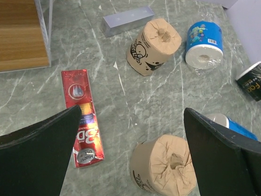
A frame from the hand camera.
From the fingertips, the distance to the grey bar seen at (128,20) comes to 0.420 meters.
